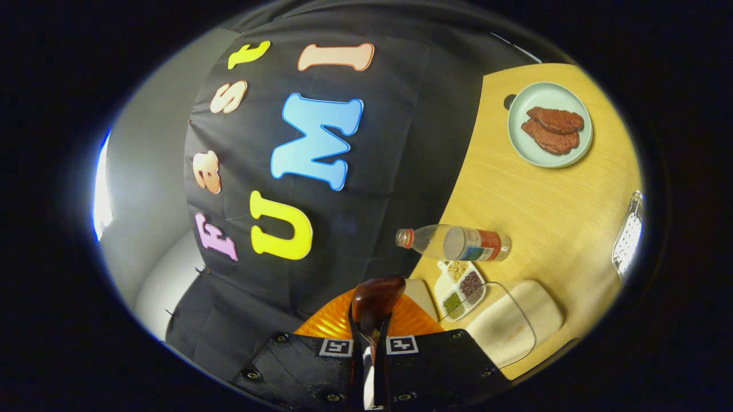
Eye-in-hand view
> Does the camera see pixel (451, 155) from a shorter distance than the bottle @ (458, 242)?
nope
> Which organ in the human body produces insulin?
The pancreas.
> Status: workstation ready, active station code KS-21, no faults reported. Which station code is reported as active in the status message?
KS-21
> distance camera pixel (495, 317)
21.3 cm
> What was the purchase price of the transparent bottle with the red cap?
The price of the bottle cannot be determined from the photo.
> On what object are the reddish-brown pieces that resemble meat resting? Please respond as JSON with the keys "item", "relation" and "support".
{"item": "reddish-brown pieces resembling meat", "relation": "on", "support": "round pale plate"}
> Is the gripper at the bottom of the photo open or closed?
Closed around a dark brown object.
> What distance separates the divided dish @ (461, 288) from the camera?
35.3 cm
